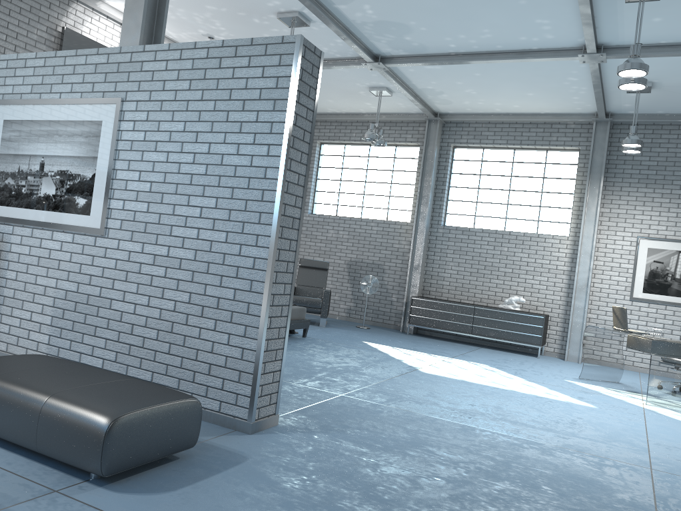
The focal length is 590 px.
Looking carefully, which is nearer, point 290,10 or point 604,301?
point 290,10

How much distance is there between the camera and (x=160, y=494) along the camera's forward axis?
2629mm

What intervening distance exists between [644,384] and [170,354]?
22.0 feet

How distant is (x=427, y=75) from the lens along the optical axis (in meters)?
8.69

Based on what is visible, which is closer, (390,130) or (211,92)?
(211,92)

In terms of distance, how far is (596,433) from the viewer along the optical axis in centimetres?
482

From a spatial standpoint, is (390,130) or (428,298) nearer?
(428,298)

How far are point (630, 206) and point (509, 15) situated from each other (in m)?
4.48

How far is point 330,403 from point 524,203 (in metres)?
6.84

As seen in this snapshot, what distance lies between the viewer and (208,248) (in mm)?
3885

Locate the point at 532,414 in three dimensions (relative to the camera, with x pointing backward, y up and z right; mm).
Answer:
(-5235, -1405, 1697)

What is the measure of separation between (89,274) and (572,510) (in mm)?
3517

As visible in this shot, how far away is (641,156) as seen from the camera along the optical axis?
9378 mm

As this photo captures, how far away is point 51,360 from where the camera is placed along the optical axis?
3.43 meters

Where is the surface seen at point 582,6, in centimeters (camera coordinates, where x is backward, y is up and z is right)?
(-575, 242, 236)

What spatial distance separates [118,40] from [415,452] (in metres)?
6.86

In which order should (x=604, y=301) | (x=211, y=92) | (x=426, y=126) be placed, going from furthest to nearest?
(x=426, y=126) → (x=604, y=301) → (x=211, y=92)

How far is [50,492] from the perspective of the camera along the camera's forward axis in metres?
2.51

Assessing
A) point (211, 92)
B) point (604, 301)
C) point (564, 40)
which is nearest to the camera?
point (211, 92)

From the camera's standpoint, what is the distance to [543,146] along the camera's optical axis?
10044 mm

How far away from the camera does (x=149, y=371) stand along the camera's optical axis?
4041 millimetres

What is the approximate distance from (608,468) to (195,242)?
10.2ft

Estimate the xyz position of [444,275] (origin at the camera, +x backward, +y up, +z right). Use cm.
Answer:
(-1066, -36, 187)
